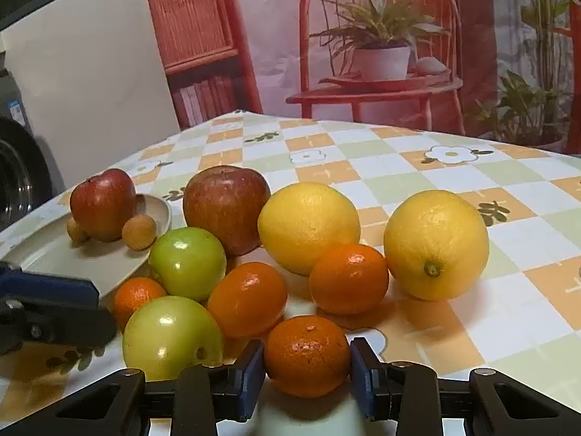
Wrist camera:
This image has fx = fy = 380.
Check whether the small orange at (x=349, y=280) measures more than 0.024 metres from side to side.
1) Yes 2) No
1)
What is the depth value of the red apple at (x=101, y=204)?
1) 0.278 metres 2) 0.455 metres
1)
What's the distance from my viewpoint to the lemon at (x=437, y=241)?
1) 0.080 metres 2) 0.018 metres 3) 0.167 metres 4) 0.038 metres
3)
